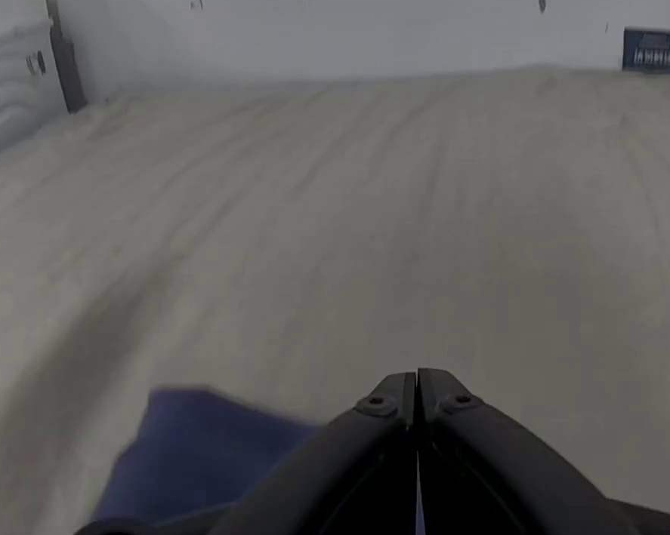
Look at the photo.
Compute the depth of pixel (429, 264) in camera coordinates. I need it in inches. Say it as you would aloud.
fourteen inches
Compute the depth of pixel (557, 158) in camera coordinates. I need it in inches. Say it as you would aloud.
eighteen inches
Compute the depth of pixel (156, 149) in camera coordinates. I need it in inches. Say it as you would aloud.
twenty-nine inches
